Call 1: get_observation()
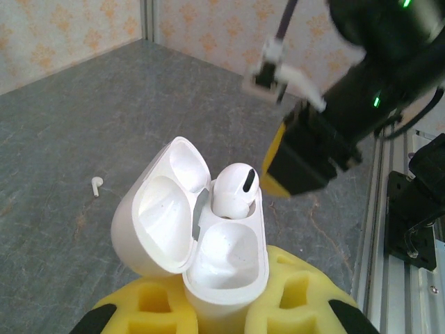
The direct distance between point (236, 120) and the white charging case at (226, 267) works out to 53.5 cm.
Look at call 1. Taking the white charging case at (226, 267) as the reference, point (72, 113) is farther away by 45.3 cm.
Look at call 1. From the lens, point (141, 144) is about 49.3 cm away.
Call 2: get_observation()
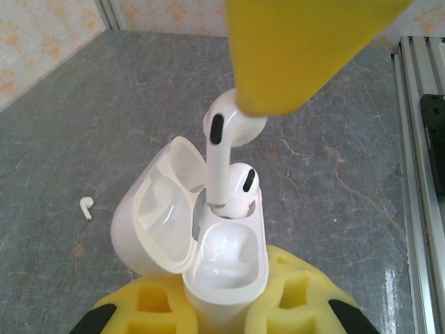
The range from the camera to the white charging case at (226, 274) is 6.9 cm.
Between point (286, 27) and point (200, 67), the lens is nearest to point (286, 27).
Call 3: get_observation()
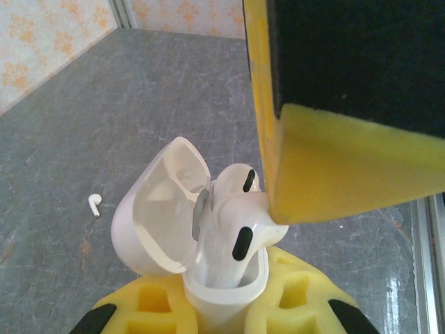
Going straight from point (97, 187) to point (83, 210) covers 3.9 cm.
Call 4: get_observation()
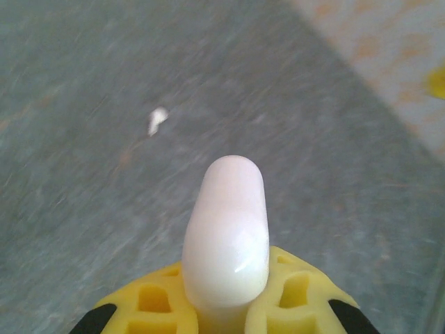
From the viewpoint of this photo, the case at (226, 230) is 6.1 cm away.
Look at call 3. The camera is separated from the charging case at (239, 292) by 6.0 cm.
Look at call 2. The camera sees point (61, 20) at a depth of 63.5 cm.
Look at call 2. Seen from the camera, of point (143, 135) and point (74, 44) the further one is point (74, 44).
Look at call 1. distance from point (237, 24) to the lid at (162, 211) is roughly 76.5 cm
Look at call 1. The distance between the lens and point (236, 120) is 59.1 cm.
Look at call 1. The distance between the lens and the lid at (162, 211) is 7.1 cm.
